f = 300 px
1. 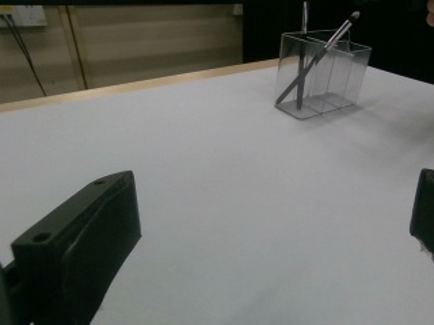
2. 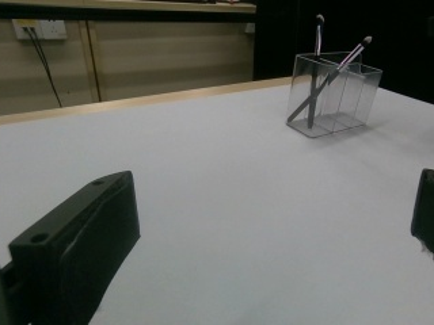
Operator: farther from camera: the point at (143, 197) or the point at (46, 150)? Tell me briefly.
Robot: The point at (46, 150), it's more distant.
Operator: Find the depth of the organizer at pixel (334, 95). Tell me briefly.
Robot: Maybe 0.373 meters.
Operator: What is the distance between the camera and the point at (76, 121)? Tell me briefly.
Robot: Its depth is about 0.408 meters.
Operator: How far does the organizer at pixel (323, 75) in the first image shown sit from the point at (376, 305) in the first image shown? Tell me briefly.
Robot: Roughly 0.282 meters in a straight line.
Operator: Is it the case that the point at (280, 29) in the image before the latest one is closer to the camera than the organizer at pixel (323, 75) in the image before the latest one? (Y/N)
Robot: N
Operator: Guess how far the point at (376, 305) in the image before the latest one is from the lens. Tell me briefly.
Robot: Somewhere near 0.171 meters.
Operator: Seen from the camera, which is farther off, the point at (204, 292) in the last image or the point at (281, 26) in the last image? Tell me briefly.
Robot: Probably the point at (281, 26) in the last image.
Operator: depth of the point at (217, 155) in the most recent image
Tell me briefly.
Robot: 0.347 meters, roughly.
